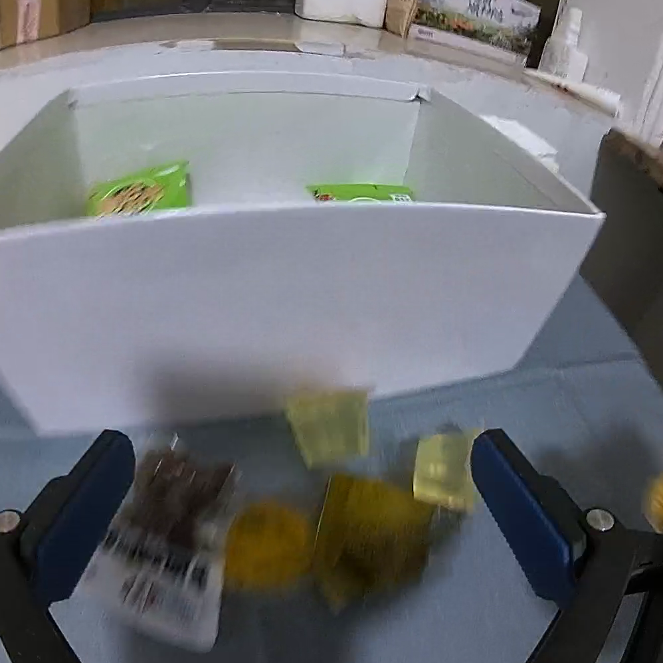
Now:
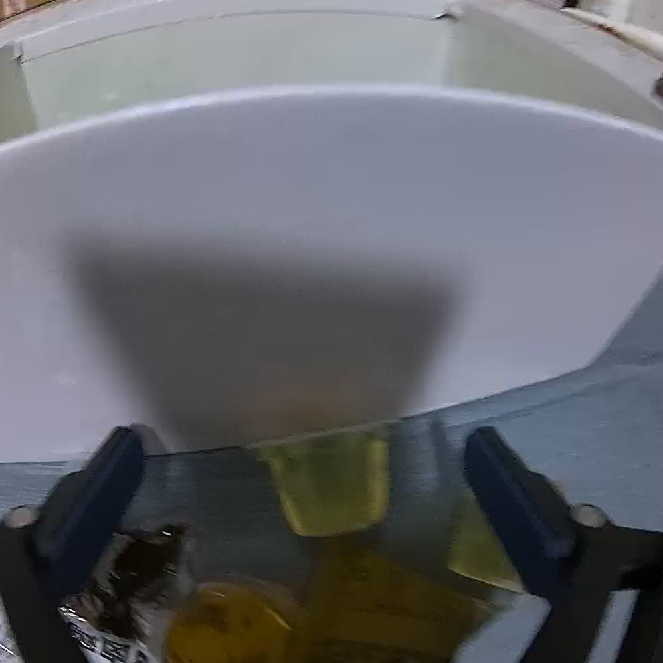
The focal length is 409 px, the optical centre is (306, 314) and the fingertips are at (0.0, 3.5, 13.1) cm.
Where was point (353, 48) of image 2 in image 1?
[341, 123]
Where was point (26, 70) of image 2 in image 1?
[77, 115]
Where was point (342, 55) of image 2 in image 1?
[333, 128]
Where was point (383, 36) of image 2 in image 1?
[366, 114]
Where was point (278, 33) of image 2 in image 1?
[285, 108]
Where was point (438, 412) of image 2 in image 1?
[401, 394]
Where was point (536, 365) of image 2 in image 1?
[472, 365]
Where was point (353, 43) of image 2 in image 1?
[342, 119]
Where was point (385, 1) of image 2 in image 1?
[370, 87]
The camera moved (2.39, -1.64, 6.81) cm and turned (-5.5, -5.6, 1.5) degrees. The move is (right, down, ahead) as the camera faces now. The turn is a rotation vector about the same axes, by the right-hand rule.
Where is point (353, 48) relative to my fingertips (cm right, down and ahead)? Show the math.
In image 1: (341, 123)
Lens distortion: too large to triangulate
Depth by eye ≈ 21.6 cm
Right of the camera ≈ 2.9 cm
Down from the camera ≈ -16.6 cm
Offset = (right, down, depth) - fingertips = (2.9, -16.6, 21.6) - (0.0, 3.5, 13.1) = (2.9, -20.1, 8.5) cm
Between the fingers? no
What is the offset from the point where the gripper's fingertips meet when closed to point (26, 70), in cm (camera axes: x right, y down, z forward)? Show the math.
In image 1: (77, 115)
Lens distortion: too large to triangulate
Depth by eye ≈ 17.6 cm
Right of the camera ≈ -17.6 cm
Down from the camera ≈ -15.3 cm
Offset = (right, down, depth) - fingertips = (-17.6, -15.3, 17.6) - (0.0, 3.5, 13.1) = (-17.6, -18.8, 4.5) cm
Between the fingers? no
